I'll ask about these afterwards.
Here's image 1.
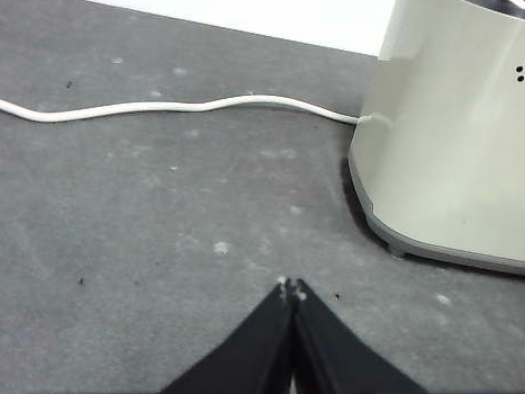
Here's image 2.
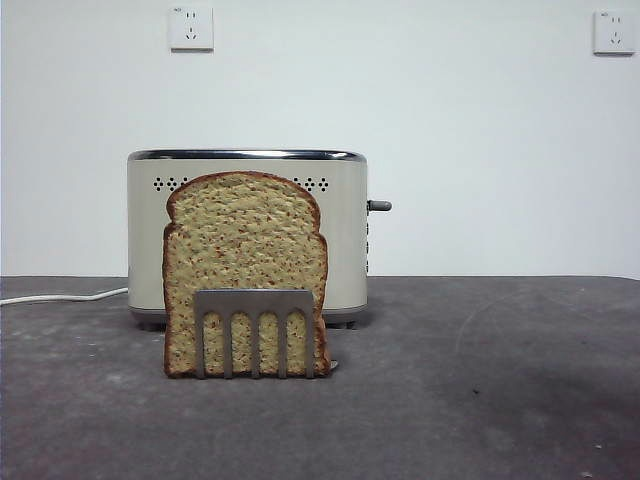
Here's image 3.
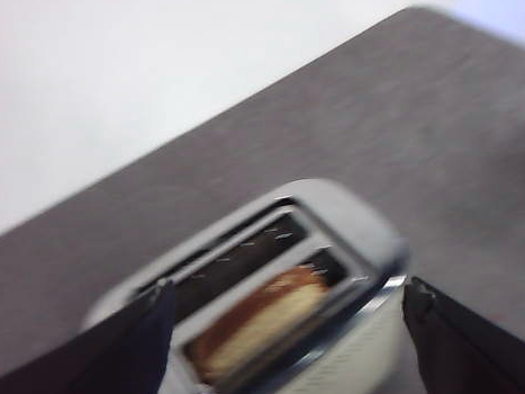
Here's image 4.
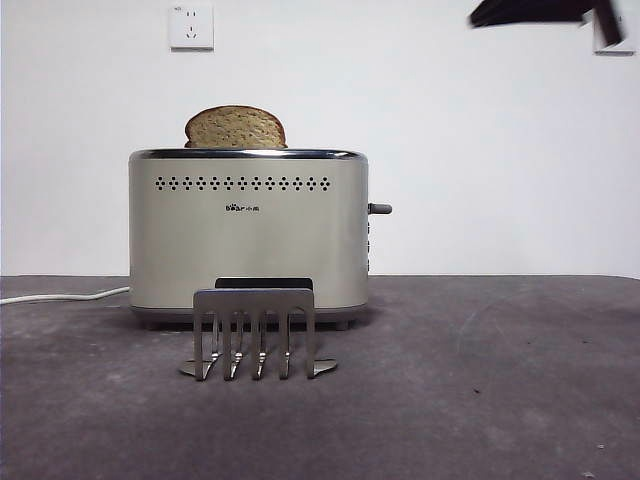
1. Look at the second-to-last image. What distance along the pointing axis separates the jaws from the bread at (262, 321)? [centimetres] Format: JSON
{"result_cm": 21.8}
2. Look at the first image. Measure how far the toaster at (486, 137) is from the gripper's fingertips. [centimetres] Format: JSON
{"result_cm": 20.8}
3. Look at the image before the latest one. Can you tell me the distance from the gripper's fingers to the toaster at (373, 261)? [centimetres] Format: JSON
{"result_cm": 29.9}
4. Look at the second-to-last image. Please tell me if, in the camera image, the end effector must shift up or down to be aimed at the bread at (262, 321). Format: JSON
{"result": "down"}
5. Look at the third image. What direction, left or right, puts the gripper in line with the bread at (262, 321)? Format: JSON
{"result": "left"}
